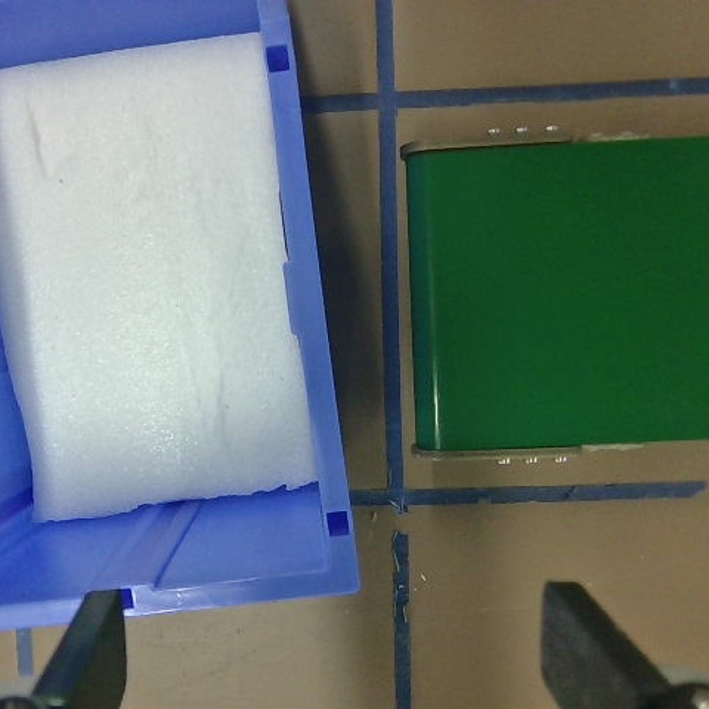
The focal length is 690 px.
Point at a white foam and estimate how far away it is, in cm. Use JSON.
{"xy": [127, 163], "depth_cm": 37.7}
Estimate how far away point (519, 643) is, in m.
0.419
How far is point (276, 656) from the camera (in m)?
0.428
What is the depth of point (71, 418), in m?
0.385
